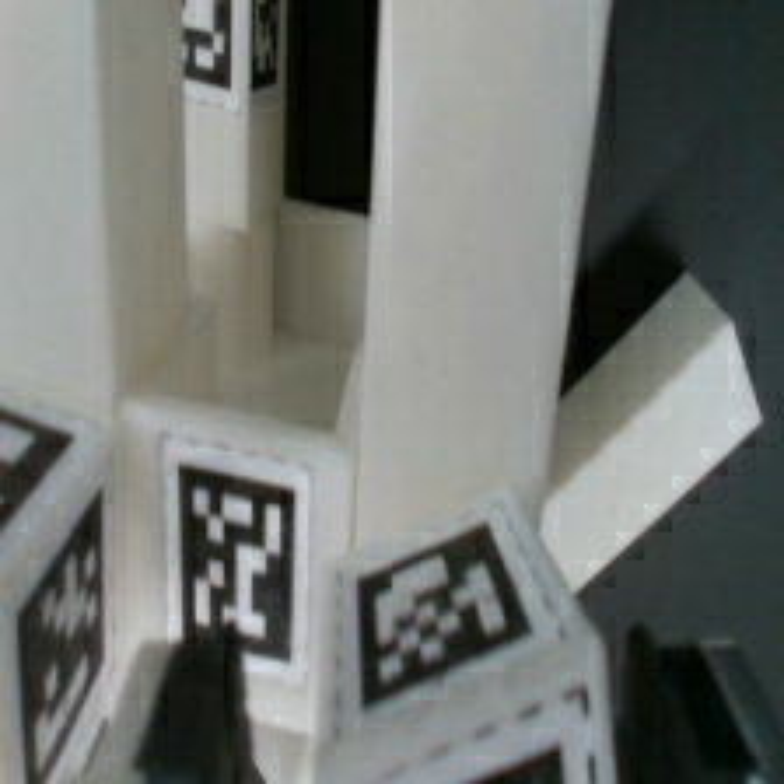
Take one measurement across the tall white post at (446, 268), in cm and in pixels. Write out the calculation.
True size: about 3.2 cm
Opposite edges: (369, 264), (572, 276)
Size in the image = sqrt((572 - 369)^2 + (276 - 264)^2) = 203 px
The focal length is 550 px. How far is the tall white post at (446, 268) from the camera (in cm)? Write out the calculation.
Depth = focal length * true size / size in the image = 550 * 3.2 / 203 = 8.7 cm
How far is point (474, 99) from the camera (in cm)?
8.2
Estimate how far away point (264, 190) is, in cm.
17.5
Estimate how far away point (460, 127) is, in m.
0.08
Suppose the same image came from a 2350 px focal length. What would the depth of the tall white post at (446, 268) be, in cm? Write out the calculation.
Depth = focal length * true size / size in the image = 2350 * 3.2 / 203 = 37.0 cm
